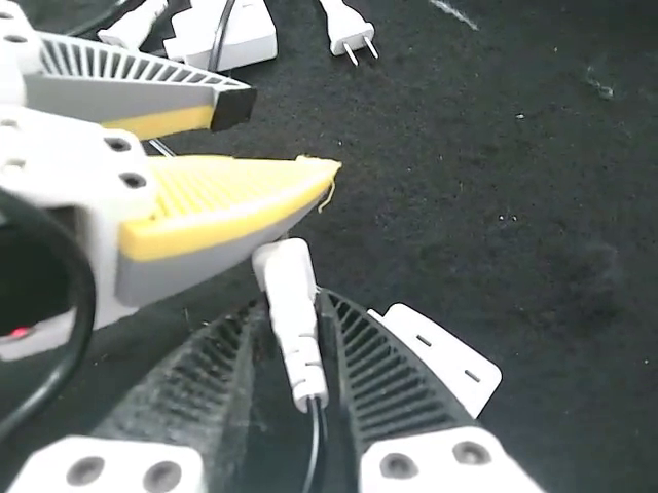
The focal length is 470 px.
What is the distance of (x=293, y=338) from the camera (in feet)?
0.37

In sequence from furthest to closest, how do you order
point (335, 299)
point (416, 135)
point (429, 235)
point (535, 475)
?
point (416, 135) > point (429, 235) > point (535, 475) > point (335, 299)

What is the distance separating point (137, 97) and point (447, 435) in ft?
0.36

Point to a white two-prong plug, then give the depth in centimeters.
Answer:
[290, 327], 11.2 centimeters

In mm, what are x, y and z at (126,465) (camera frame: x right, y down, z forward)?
(-29, 33, 69)

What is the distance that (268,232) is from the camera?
0.11m

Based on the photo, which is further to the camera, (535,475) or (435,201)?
(435,201)

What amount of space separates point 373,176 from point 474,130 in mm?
62

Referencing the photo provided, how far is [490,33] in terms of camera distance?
0.28m

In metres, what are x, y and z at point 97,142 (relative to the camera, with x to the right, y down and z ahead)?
(-0.044, -0.019, 0.091)

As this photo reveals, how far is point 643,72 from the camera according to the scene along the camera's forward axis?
0.880ft

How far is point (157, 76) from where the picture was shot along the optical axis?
0.13 metres

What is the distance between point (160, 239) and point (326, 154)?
15.6 cm

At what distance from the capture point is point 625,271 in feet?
0.72

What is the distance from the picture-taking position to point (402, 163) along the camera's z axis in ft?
0.78

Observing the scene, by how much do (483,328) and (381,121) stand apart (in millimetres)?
117

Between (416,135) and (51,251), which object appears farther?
(416,135)

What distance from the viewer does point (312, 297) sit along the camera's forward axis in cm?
12.0
